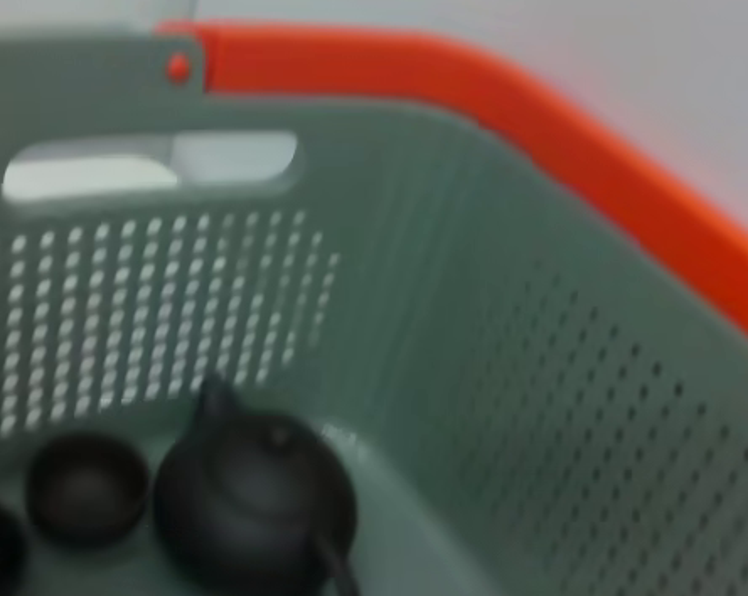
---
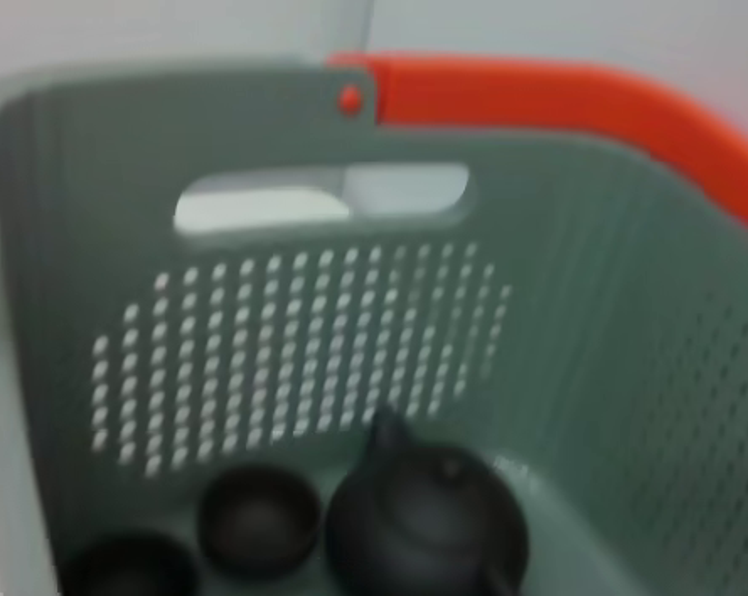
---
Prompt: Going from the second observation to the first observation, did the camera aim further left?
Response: no

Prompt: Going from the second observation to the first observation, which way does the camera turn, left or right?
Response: right

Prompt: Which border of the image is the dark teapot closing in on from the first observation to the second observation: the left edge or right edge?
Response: right edge

